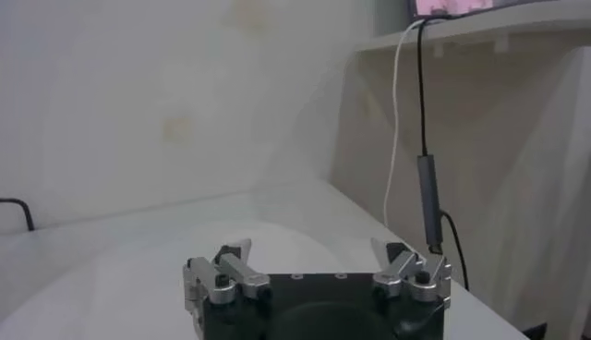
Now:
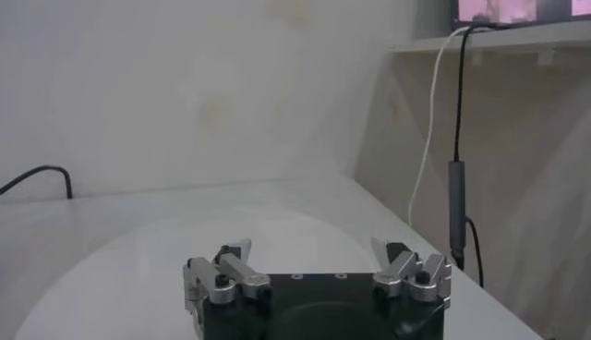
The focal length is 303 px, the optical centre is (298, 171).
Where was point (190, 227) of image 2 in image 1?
[157, 249]
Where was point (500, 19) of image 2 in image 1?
[458, 11]
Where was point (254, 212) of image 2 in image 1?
[226, 225]
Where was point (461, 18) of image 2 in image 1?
[419, 13]
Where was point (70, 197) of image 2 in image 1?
[31, 229]
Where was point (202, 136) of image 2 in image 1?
[169, 152]
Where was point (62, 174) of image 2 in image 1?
[19, 205]
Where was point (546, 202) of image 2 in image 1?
[525, 188]
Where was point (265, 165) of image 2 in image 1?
[238, 177]
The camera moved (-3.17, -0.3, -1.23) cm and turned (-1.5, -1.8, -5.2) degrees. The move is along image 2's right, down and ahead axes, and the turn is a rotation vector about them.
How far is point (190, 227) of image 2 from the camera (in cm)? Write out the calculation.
Match in image 1: (157, 249)
Lens distortion: small
Corrected for the turn = (157, 249) rotated by (1.5, 1.8, 5.2) degrees = (163, 227)
Disparity in x = 163 - 190 = -27 px
Pixels from centre = 163 - 298 = -135 px
Depth = (focal length * move right - pixels from centre * move ahead) / disparity = (303 * (-3.17) - (-135) * (-1.23)) / (-27) = (-960.51 - 166.05) / (-27) = -1126.56 / (-27) = 41.7 cm
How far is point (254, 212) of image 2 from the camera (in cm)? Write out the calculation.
Match in image 1: (226, 225)
Lens distortion: small
Corrected for the turn = (226, 225) rotated by (1.5, 1.8, 5.2) degrees = (232, 210)
Disparity in x = 232 - 254 = -22 px
Pixels from centre = 232 - 298 = -66 px
Depth = (focal length * move right - pixels from centre * move ahead) / disparity = (303 * (-3.17) - (-66) * (-1.23)) / (-22) = (-960.51 - 81.18) / (-22) = -1041.69 / (-22) = 47.3 cm
